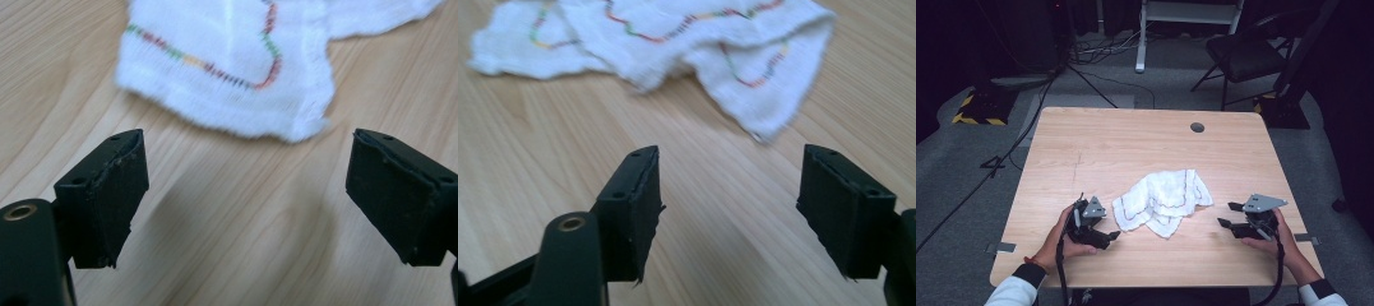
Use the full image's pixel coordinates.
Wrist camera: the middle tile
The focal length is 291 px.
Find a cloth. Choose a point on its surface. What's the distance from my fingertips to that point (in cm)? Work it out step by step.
Where the fingertips would meet: at (728, 162), depth ≈ 11.2 cm
Cloth: at (690, 31), depth ≈ 19.2 cm
Ahead = object depth - fingertip depth = 19.2 - 11.2 = 8.0 cm
Right of the fingertips ≈ -1.9 cm
Down from the fingertips ≈ -8.2 cm
Distance = sqrt(ahead^2 + right^2 + down^2) = sqrt(8.0^2 + (-1.9)^2 + (-8.2)^2) = 11.6 cm
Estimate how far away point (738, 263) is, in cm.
12.6
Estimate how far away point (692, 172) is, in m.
0.147
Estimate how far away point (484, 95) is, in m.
0.159
